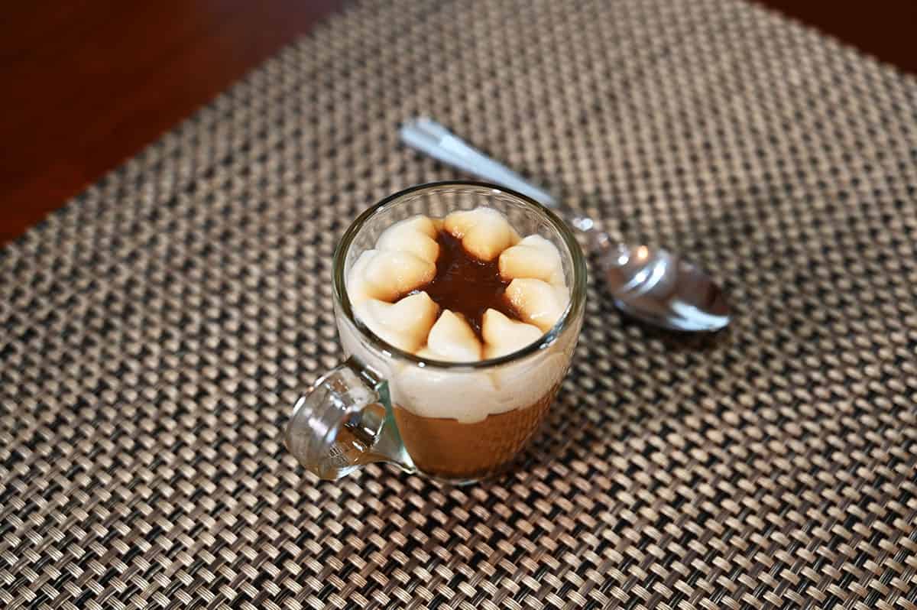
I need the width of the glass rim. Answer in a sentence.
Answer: From the image, the width of the glass rim is estimated at 64 mm.
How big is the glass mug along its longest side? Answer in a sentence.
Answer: The longest visible dimension of the glass mug is 88 mm.
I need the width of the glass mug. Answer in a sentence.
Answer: A grasp on the glass mug requires a jaw opening of about 63 mm.
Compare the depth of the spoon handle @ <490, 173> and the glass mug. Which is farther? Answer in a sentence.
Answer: As for the spoon handle @ <490, 173> and the glass mug, the farther away is the spoon handle.
